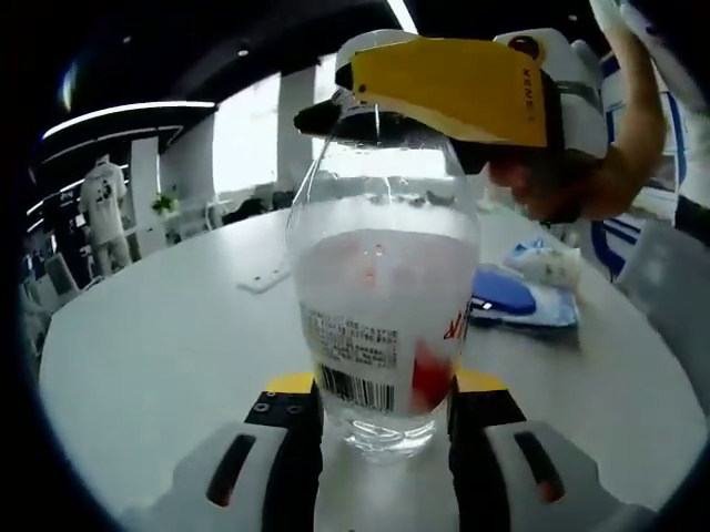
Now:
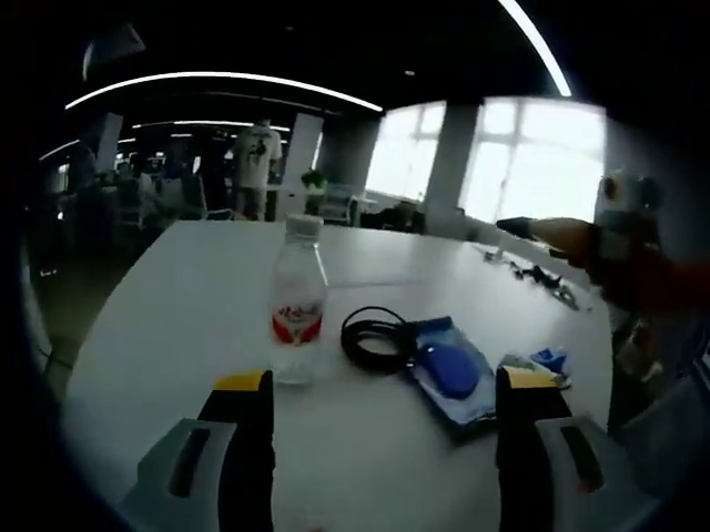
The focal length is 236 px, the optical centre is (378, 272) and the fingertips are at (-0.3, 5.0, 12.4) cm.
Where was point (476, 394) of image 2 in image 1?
[537, 299]
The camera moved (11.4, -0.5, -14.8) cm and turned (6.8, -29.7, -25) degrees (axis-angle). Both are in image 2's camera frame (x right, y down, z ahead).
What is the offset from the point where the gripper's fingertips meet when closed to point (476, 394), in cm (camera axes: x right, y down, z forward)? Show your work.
Same point in image 1: (537, 299)
Lens distortion: too large to triangulate
Estimated depth ≈ 25.5 cm
Right of the camera ≈ 12.6 cm
Down from the camera ≈ 15.5 cm
Offset = (right, down, depth) − fingertips = (12.6, 15.5, 25.5) − (-0.3, 5.0, 12.4) = (12.9, 10.5, 13.1) cm
Is that point where the fingertips would close? no
